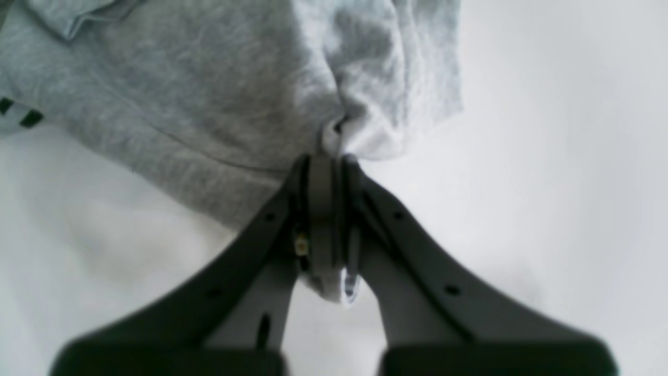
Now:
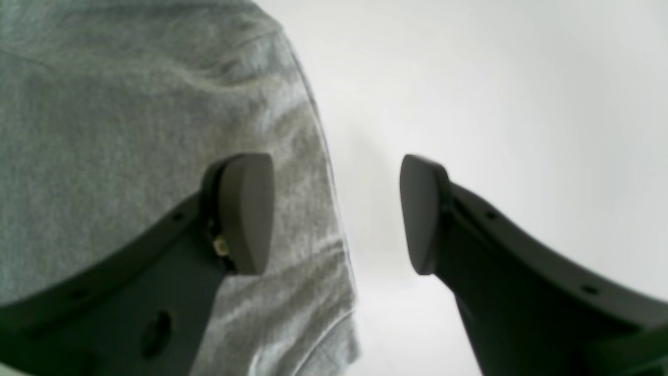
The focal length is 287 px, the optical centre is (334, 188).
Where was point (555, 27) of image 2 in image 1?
out of view
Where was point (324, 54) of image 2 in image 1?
out of view
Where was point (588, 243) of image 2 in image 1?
out of view
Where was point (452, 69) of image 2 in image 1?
out of view
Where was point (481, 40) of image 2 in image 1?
out of view
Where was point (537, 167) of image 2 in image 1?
out of view
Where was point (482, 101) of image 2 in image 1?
out of view
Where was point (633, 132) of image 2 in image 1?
out of view
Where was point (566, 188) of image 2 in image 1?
out of view
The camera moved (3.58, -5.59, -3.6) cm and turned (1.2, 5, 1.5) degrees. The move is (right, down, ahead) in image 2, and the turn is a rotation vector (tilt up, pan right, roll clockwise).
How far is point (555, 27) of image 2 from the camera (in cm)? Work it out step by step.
In image 1: out of view, so can't triangulate
Depth by eye ≈ 18.0 cm
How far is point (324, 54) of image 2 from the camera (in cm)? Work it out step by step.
In image 1: out of view, so can't triangulate
Depth by eye ≈ 18.1 cm
